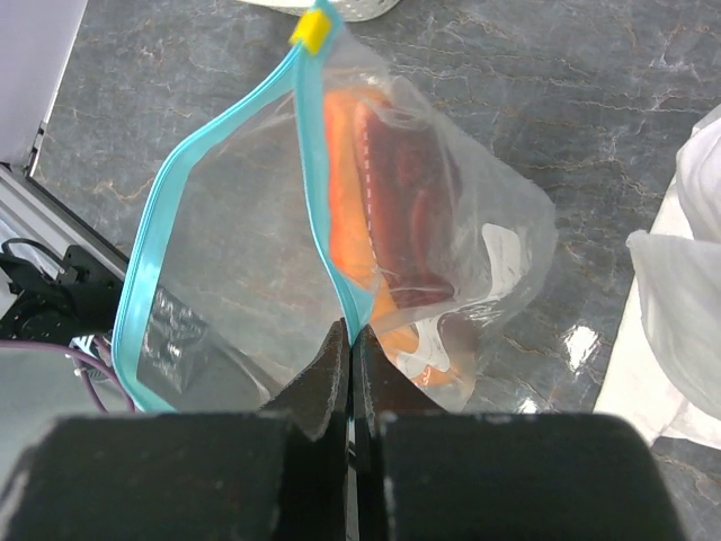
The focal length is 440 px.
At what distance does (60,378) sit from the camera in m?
0.584

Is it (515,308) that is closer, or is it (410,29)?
(515,308)

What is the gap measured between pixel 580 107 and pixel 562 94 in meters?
0.018

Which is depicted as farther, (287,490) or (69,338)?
(69,338)

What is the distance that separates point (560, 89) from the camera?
1.129ft

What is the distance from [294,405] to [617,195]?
335 millimetres

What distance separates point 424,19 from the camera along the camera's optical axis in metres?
0.385

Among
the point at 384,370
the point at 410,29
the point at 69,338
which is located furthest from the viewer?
the point at 69,338

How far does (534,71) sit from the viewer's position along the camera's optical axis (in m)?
0.351

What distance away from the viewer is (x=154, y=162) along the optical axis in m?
0.512

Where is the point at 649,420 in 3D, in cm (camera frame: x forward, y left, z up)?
(31.5, -21.1, -10.8)

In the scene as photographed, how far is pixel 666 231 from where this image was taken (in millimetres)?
314

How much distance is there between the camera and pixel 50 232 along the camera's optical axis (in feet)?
1.942

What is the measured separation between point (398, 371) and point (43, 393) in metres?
0.682

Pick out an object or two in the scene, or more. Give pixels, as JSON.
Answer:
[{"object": "floppy bag", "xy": [225, 271]}]

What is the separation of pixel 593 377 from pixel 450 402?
0.114 m

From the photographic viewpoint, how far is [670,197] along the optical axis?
31.3 centimetres

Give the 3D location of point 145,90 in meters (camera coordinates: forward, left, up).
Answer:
(0.517, 0.252, 0.214)
